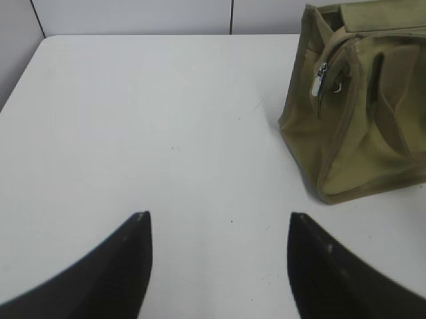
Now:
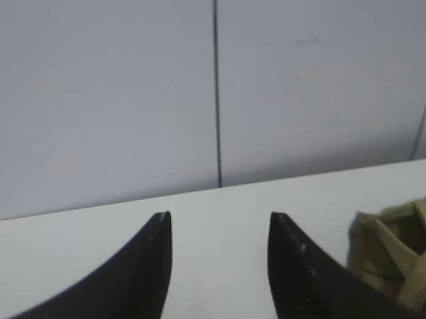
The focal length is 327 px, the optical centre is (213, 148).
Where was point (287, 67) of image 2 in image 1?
out of view
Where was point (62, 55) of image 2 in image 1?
out of view
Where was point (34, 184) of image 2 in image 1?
[79, 13]
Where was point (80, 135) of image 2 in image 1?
out of view
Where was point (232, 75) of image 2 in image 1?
out of view
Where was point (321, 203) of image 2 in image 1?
hidden
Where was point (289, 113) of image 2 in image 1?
out of view
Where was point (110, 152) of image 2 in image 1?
out of view
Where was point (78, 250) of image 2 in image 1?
[117, 62]
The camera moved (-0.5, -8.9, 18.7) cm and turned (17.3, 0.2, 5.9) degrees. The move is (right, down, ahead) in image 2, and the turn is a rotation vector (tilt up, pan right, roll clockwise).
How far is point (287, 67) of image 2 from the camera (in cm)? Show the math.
Same point in image 1: out of view, so can't triangulate
Estimated depth ≈ 49.6 cm
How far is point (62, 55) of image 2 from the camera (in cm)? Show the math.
Same point in image 1: out of view, so can't triangulate
Estimated depth ≈ 42.6 cm
